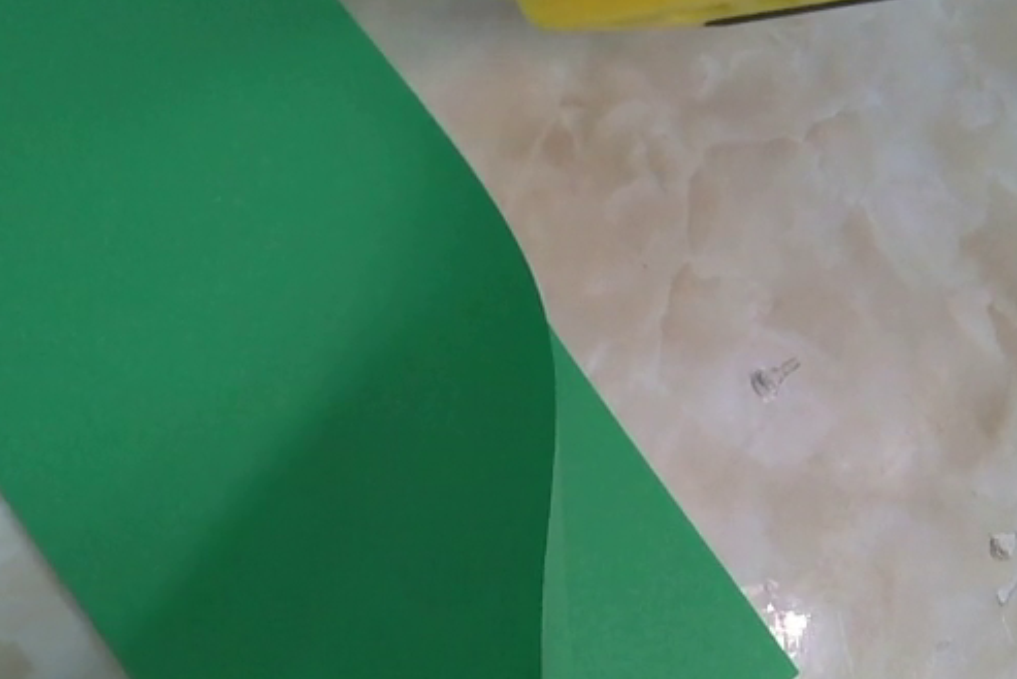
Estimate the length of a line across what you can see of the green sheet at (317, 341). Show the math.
True size ≈ 9.8 cm
Opposite edges: (33, 537), (499, 216)
Size in the image = √((499 − 33)² + (537 − 216)²) = 566 px
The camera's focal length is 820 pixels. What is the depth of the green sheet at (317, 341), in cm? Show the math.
Depth = focal length × true size / size in the image = 820 × 9.8 / 566 = 14.2 cm
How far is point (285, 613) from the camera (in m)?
0.131
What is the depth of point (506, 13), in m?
0.173
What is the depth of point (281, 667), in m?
0.130
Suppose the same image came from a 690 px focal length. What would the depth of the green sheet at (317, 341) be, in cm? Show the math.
Depth = focal length × true size / size in the image = 690 × 9.8 / 566 = 11.9 cm
